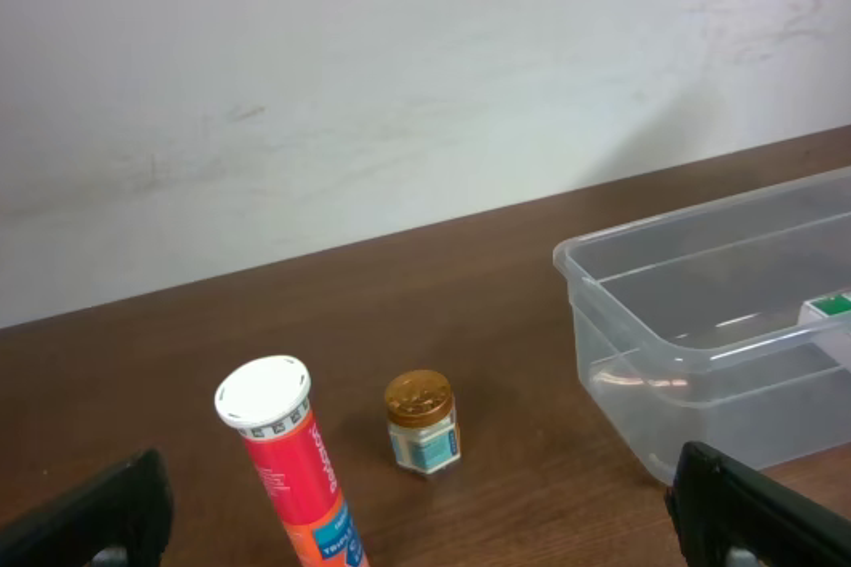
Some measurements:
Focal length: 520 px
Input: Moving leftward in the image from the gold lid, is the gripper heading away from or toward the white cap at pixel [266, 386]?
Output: toward
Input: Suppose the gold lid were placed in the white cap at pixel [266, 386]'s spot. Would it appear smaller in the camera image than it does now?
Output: no
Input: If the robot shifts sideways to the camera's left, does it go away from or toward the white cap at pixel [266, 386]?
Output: toward
